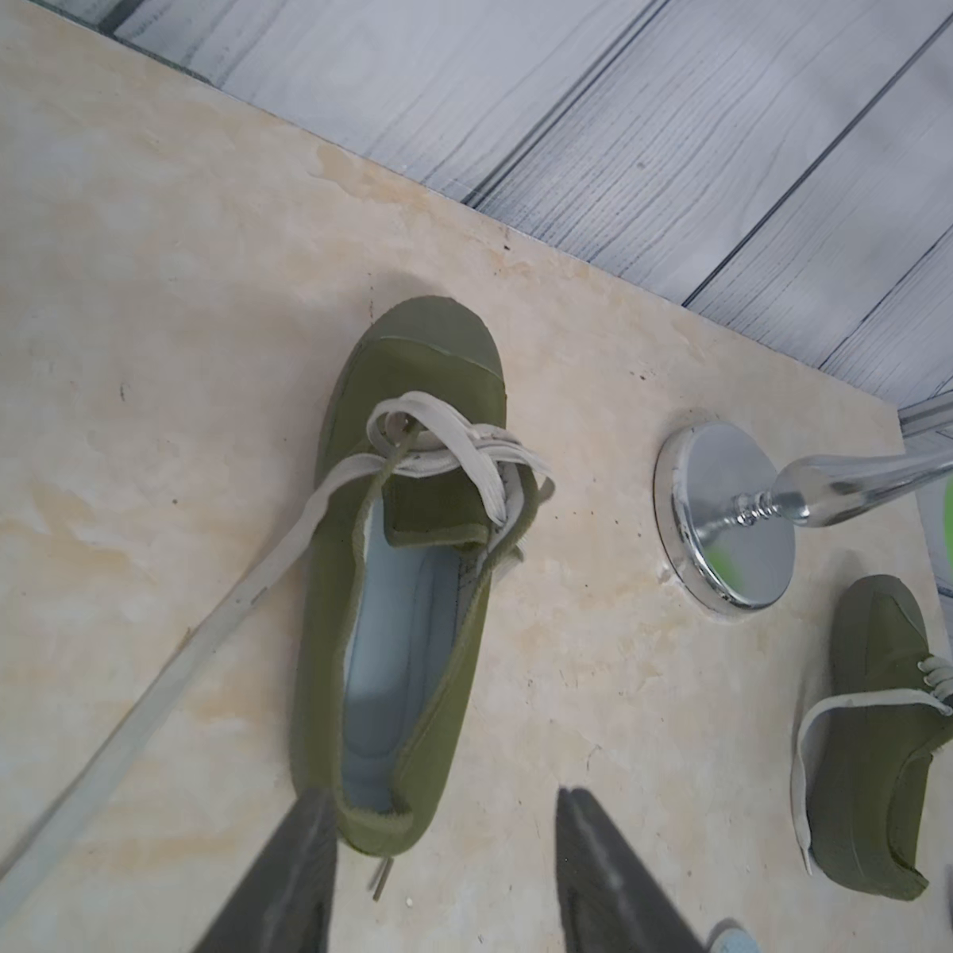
1. Which way to the tucked insole from the tool tip, left or right?
Left
2. From the fingertips, how far forward (along the gripper axis) is the tucked insole?
142 millimeters
